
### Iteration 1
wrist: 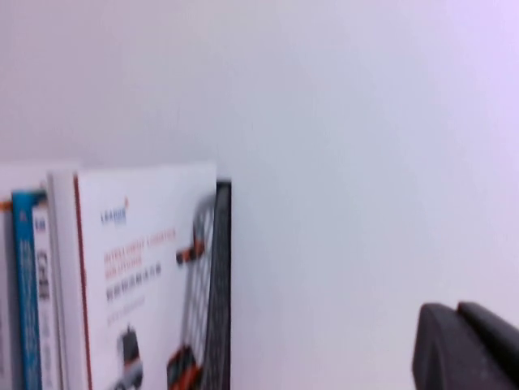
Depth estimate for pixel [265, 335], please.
599 mm
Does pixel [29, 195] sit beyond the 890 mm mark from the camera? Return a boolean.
false
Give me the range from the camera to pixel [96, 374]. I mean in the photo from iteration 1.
373 mm
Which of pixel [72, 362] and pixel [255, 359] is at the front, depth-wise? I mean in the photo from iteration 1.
pixel [72, 362]

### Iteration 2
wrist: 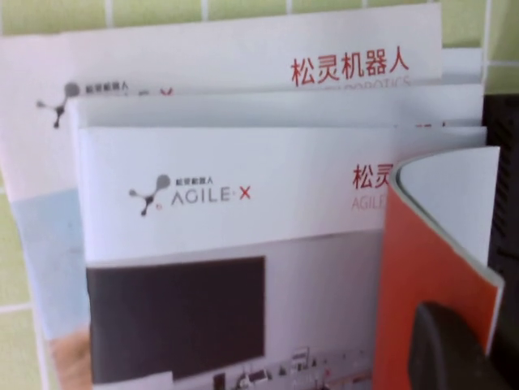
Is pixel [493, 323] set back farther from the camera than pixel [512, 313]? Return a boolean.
false
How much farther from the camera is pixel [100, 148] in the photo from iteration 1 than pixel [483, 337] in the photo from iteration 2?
492 mm
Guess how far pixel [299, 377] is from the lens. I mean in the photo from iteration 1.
601 mm
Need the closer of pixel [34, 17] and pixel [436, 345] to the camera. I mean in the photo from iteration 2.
pixel [436, 345]
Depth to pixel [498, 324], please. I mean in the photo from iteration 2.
100 mm
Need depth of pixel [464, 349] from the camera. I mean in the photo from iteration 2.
90 mm
